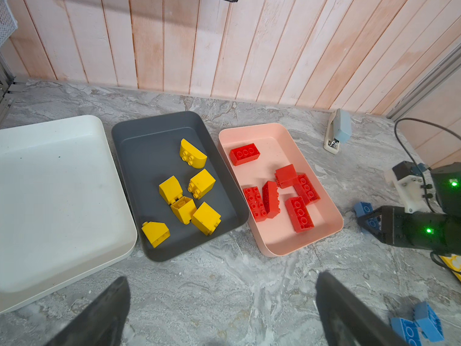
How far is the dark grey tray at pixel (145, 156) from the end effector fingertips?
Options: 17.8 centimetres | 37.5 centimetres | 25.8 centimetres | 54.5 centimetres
37.5 centimetres
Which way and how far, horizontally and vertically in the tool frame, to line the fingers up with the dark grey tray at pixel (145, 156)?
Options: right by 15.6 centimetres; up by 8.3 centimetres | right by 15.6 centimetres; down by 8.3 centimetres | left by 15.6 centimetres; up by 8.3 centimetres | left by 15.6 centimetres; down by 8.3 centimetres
left by 15.6 centimetres; down by 8.3 centimetres
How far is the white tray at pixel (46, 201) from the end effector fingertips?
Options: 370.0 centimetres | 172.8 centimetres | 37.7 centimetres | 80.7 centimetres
37.7 centimetres
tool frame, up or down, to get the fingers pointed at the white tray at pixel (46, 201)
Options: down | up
down
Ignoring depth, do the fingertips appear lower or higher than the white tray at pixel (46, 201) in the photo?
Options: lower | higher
lower
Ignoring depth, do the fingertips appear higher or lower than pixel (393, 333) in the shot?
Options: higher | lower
higher
